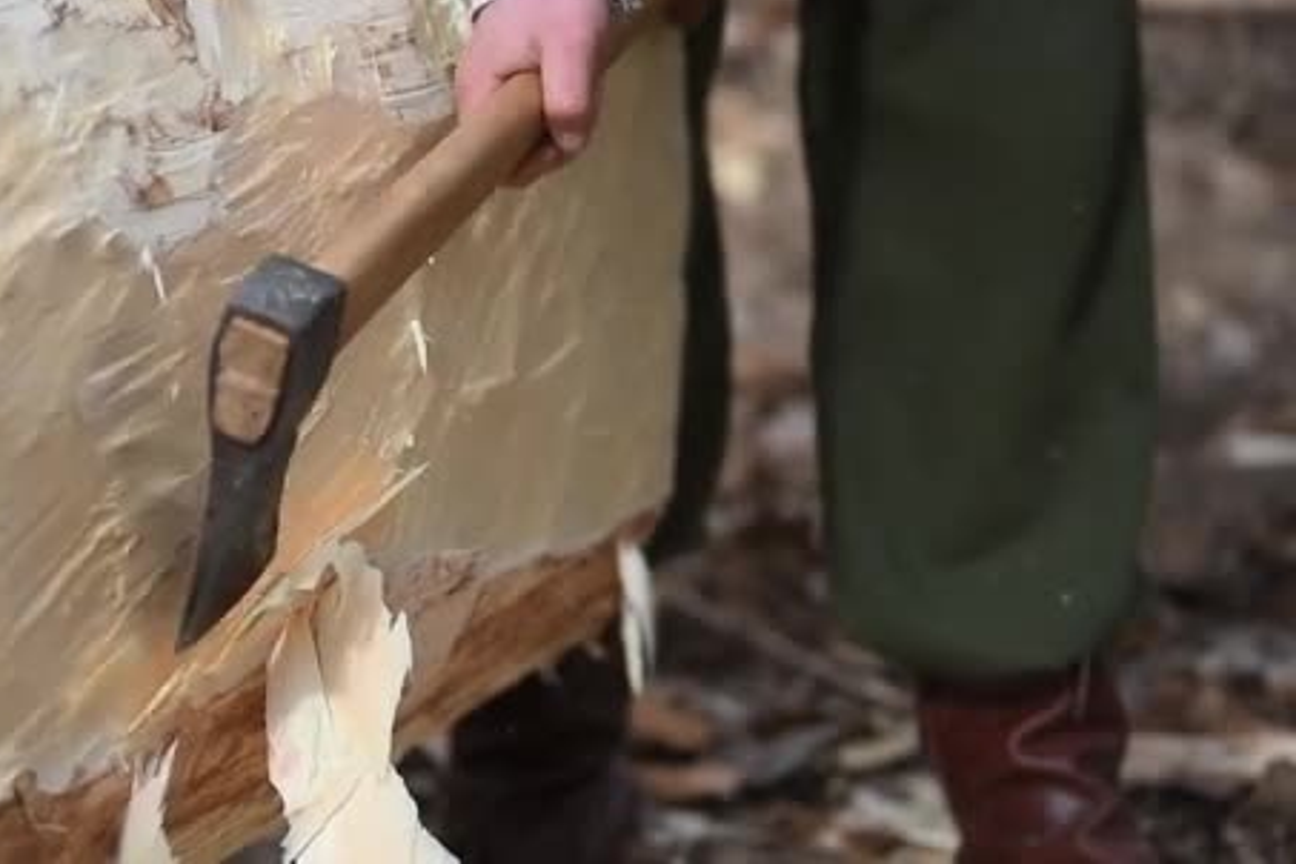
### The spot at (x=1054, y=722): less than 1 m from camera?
no

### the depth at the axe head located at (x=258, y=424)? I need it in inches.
66.4 in

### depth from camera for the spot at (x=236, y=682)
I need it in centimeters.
183.6 cm

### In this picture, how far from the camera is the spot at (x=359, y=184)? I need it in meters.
1.830 m

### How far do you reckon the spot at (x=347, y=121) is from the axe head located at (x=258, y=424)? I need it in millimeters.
197 mm

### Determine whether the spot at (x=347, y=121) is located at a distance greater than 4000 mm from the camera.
no

